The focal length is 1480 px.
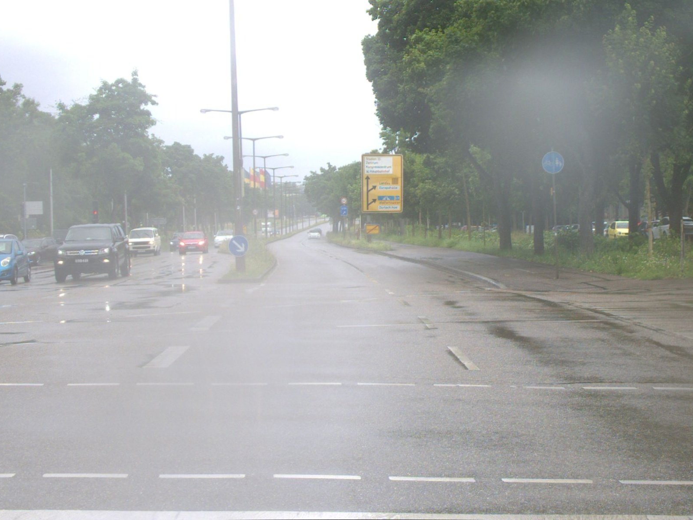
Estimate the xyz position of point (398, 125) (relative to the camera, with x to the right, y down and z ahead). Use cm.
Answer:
(238, -615, 6833)

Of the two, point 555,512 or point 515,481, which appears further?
point 515,481

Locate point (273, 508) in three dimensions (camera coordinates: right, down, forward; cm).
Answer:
(-40, 134, 810)

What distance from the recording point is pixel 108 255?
46.9 m

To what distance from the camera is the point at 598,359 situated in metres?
17.0

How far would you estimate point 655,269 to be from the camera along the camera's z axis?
131ft

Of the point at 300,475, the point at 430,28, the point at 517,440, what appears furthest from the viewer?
the point at 430,28

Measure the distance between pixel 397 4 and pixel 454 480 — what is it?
6018 centimetres

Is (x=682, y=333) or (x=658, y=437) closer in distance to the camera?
(x=658, y=437)

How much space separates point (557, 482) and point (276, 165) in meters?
33.0

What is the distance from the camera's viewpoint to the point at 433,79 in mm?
59388

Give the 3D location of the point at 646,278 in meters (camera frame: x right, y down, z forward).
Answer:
(7.77, 0.48, 38.45)

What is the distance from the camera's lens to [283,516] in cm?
796

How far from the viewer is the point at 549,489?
8859 millimetres

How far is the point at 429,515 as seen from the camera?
798 cm

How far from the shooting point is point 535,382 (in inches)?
569

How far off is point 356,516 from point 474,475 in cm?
145

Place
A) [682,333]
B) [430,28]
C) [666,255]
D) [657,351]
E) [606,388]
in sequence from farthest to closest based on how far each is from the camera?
1. [430,28]
2. [666,255]
3. [682,333]
4. [657,351]
5. [606,388]

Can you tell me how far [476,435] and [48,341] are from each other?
30.8 feet

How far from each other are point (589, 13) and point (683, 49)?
3.01 metres

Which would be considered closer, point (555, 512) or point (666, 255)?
point (555, 512)

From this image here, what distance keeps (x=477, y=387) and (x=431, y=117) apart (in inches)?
2226

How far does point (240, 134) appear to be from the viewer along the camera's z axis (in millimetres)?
41855
